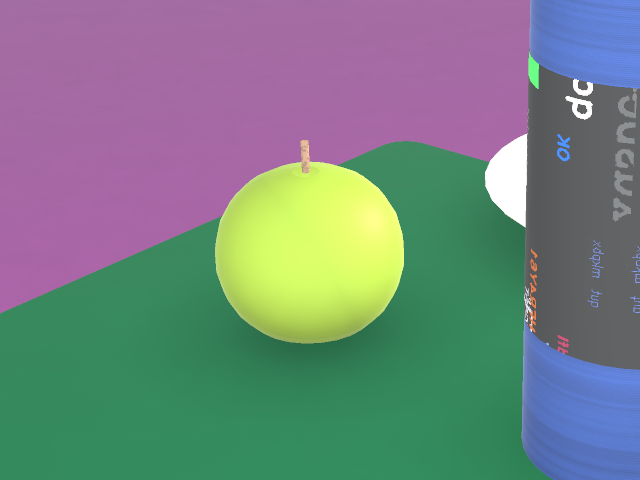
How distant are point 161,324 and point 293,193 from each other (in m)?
0.074

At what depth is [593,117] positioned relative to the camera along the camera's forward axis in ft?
1.191

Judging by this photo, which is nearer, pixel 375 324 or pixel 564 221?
pixel 564 221

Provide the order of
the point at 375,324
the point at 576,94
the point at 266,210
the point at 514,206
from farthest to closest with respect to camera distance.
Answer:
the point at 514,206 > the point at 375,324 > the point at 266,210 > the point at 576,94

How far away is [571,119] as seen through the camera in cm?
36.8

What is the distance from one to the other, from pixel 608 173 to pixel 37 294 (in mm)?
1847

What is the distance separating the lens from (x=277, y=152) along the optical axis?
261.6 cm

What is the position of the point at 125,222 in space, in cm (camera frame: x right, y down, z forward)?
(-30.3, -2.7, 236.9)

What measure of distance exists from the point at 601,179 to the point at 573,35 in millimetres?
36

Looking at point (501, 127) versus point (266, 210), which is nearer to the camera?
point (266, 210)

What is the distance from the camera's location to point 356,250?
1.507 ft

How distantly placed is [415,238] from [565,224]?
18.1 cm

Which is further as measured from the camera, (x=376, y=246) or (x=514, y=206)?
(x=514, y=206)

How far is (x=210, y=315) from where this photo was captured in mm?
509

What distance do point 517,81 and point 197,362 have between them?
2.486 m

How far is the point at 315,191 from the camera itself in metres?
0.464

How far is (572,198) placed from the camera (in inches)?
14.78

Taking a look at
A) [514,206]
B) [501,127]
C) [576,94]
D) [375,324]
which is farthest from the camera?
[501,127]

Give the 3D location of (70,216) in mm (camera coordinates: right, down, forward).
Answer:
(-394, -37, 2399)

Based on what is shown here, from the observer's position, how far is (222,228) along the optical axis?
1.560 feet

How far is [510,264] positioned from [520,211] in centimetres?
1.9

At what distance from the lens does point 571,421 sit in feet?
1.315

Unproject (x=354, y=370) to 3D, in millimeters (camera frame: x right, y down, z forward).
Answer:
(11, 40, 472)
